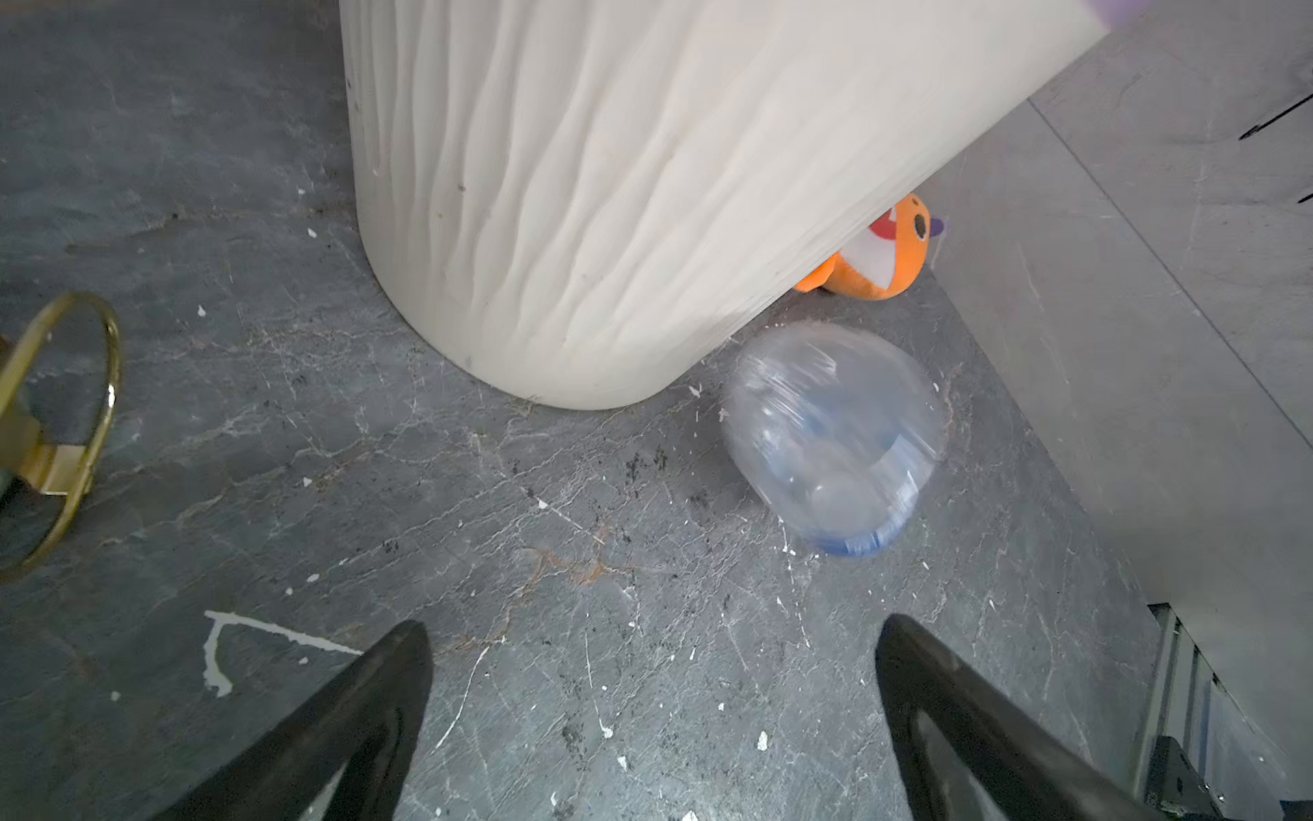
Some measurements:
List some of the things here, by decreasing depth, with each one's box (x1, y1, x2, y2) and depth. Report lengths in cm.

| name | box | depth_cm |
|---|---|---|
| orange plush toy | [795, 194, 943, 300] | 38.6 |
| white trash can | [341, 0, 1108, 408] | 13.7 |

